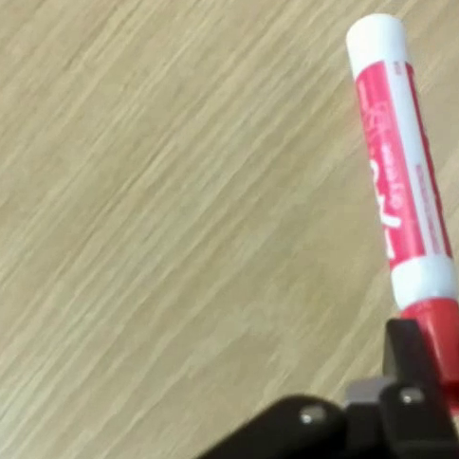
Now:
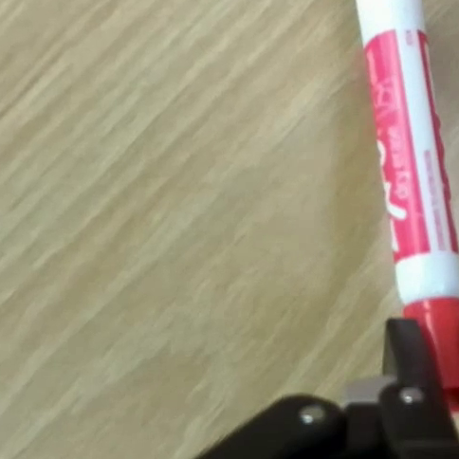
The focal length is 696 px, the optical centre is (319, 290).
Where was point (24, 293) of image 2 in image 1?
[153, 297]
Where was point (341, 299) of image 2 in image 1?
[370, 293]
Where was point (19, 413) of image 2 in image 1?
[153, 379]
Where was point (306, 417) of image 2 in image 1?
on the gripper
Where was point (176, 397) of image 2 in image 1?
[257, 366]
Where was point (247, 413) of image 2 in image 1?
[307, 377]
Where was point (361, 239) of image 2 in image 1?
[382, 250]
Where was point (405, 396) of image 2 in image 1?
on the gripper
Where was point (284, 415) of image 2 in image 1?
on the gripper
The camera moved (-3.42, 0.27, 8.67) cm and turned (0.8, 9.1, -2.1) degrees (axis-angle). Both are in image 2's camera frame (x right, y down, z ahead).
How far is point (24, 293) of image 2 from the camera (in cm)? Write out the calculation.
In image 1: (153, 297)
Lens distortion: small
With the camera's turn undone = (153, 297) rotated by (-0.8, -9.1, 2.1) degrees = (30, 299)
Shift in x = 30 - 24 = 6 px, too small to triangulate
Depth ~ 21.2 cm
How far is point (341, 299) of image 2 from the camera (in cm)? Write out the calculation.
In image 1: (370, 293)
Lens distortion: small
With the camera's turn undone = (370, 293) rotated by (-0.8, -9.1, 2.1) degrees = (259, 303)
Shift in x = 259 - 341 = -82 px
Pixels from centre = 259 - 319 = -60 px
Depth = (focal length * move right - pixels from centre * move ahead) / shift = (696 * (-3.42) - (-60) * 8.67) / (-82) = (-2380.32 - (-520.2)) / (-82) = -1860.12 / (-82) = 22.7 cm
